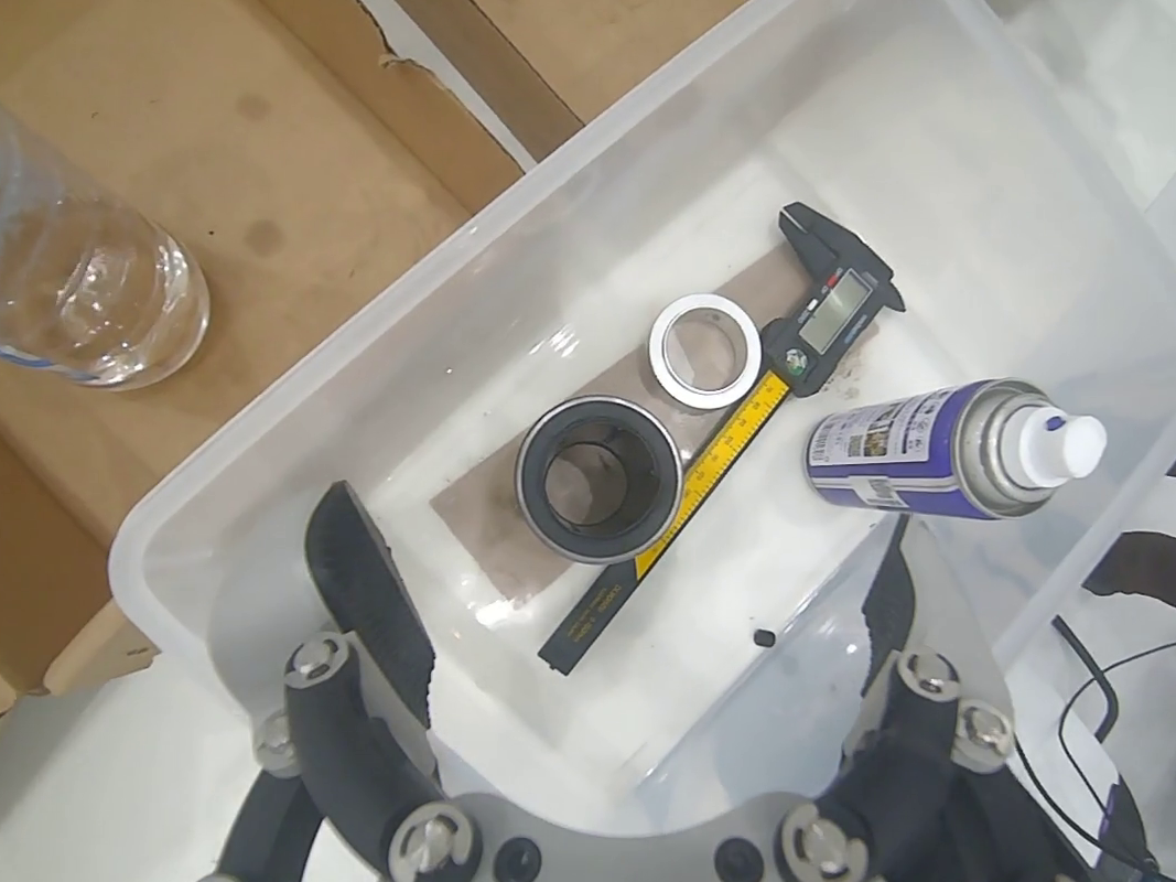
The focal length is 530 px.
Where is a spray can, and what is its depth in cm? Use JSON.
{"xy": [988, 449], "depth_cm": 14.9}
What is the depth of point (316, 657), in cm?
8.4
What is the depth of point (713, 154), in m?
0.212
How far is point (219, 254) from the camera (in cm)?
20.9
